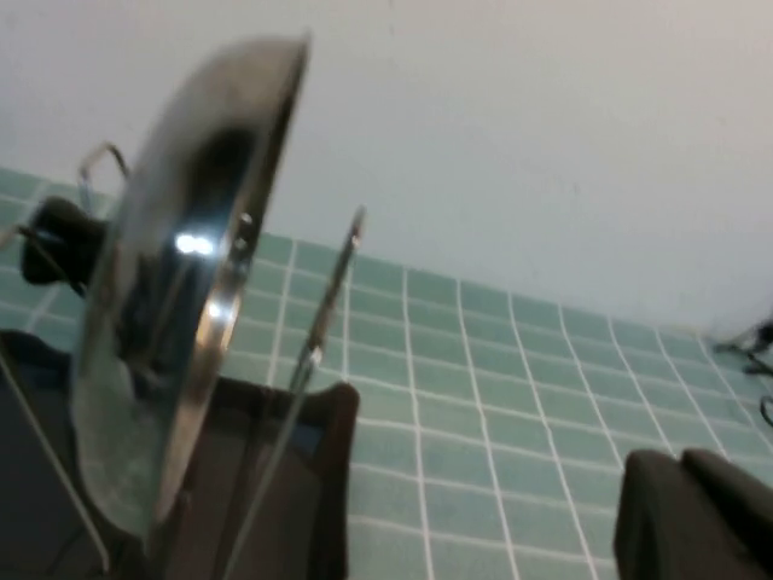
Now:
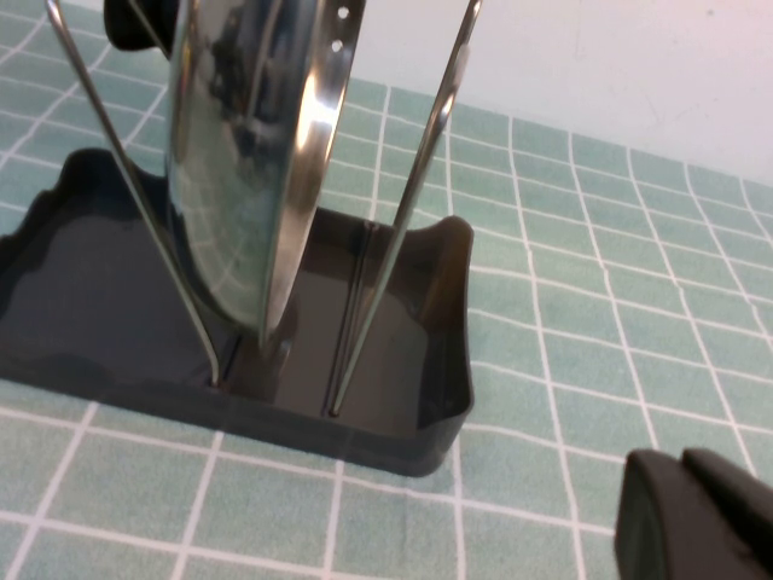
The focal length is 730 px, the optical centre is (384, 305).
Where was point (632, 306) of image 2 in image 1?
[505, 449]
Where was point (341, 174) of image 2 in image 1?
[244, 333]
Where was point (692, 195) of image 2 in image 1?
[565, 334]
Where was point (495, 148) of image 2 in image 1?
[391, 297]
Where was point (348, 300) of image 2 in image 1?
[246, 462]
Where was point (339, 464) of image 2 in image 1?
out of view
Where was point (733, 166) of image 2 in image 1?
[602, 304]
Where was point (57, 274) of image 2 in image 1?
out of view
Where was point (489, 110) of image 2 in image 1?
[386, 259]
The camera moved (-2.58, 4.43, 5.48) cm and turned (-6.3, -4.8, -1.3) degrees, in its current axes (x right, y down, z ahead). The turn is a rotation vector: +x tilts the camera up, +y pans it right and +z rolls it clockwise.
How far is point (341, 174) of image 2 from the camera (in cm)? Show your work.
In image 1: (244, 333)
Lens distortion: small
With the camera's turn undone = (244, 333) rotated by (6.3, 4.8, 1.3) degrees = (307, 250)
Shift in y = 250 − 174 = 76 px
Pixels from centre = 250 − 305 = -55 px
Depth = (focal length × move down − pixels from centre × move ahead) ÷ shift = (730 × 4.43 − (-55) × 5.48) ÷ 76 = (3233.9 − (-301.4)) ÷ 76 = 3535.3 ÷ 76 = 46.5 cm
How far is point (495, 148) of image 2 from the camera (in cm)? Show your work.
In image 1: (391, 297)
Lens distortion: small
With the camera's turn undone = (391, 297) rotated by (6.3, 4.8, 1.3) degrees = (454, 217)
Shift in y = 217 − 148 = 69 px
Pixels from centre = 217 − 305 = -88 px
Depth = (focal length × move down − pixels from centre × move ahead) ÷ shift = (730 × 4.43 − (-88) × 5.48) ÷ 69 = (3233.9 − (-482.24)) ÷ 69 = 3716.14 ÷ 69 = 53.9 cm
